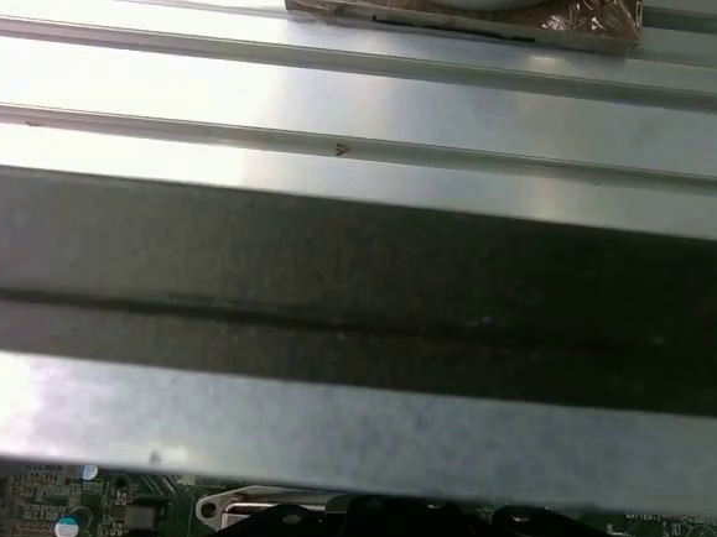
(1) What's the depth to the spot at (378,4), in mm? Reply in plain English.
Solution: Looks like 215 mm.
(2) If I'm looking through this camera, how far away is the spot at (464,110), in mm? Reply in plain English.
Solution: Its depth is about 220 mm.
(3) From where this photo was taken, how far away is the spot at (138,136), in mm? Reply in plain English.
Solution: It's about 217 mm away.
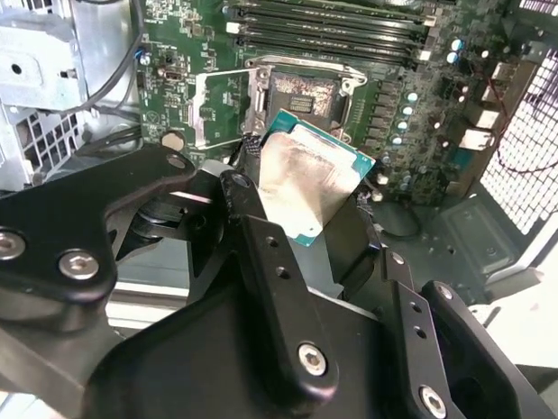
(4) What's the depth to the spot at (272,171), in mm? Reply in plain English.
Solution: Looks like 144 mm.
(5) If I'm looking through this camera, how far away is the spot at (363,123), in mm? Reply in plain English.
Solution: Its depth is about 322 mm.
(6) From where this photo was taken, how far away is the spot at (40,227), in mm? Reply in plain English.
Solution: It's about 63 mm away.
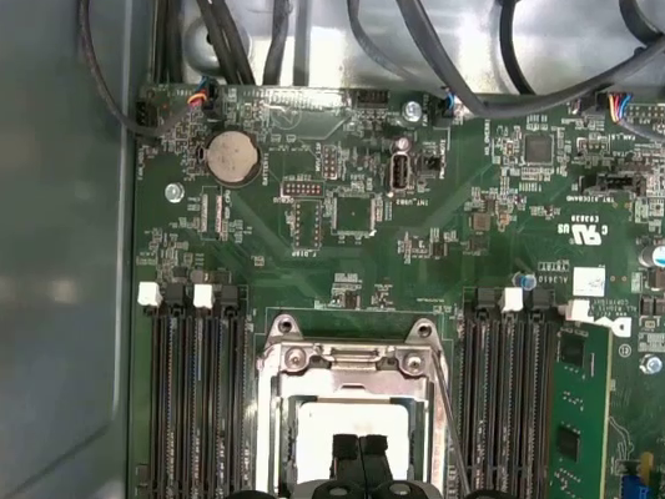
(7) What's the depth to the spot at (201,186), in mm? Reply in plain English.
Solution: Looks like 200 mm.
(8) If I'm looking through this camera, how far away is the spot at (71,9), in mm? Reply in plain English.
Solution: Its depth is about 155 mm.
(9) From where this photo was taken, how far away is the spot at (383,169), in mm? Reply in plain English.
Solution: It's about 200 mm away.
